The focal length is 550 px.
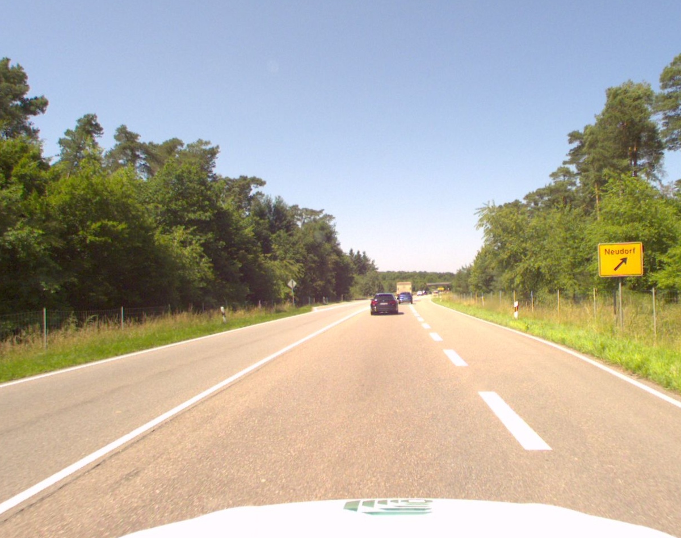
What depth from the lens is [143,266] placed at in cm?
2922

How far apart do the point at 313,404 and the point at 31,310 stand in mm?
22693

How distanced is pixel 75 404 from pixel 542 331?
1392 centimetres

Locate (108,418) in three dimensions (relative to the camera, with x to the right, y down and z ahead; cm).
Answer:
(-282, 183, 698)

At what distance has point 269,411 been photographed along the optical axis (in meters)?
7.18

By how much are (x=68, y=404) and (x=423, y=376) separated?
548cm

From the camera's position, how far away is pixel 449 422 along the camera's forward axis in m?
6.13

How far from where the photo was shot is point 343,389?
8491 millimetres

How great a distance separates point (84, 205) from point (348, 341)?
17.3 meters

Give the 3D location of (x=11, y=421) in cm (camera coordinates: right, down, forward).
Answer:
(-402, 187, 707)

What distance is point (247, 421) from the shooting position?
21.6ft

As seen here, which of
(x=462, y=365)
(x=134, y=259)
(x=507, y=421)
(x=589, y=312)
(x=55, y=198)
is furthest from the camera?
(x=134, y=259)

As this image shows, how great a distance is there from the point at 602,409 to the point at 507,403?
1177 mm

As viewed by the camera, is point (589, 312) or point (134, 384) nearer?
point (134, 384)

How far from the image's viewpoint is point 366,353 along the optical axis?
13.2 meters

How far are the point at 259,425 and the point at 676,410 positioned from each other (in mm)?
5086

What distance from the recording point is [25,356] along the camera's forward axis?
565 inches

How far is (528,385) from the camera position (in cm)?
836

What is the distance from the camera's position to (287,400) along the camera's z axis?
780cm

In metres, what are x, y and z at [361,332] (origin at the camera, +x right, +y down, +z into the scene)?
(0.92, 2.38, 20.77)

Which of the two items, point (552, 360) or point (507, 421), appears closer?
point (507, 421)

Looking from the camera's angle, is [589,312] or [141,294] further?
[141,294]

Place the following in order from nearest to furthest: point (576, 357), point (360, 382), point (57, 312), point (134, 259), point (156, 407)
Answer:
point (156, 407)
point (360, 382)
point (576, 357)
point (57, 312)
point (134, 259)
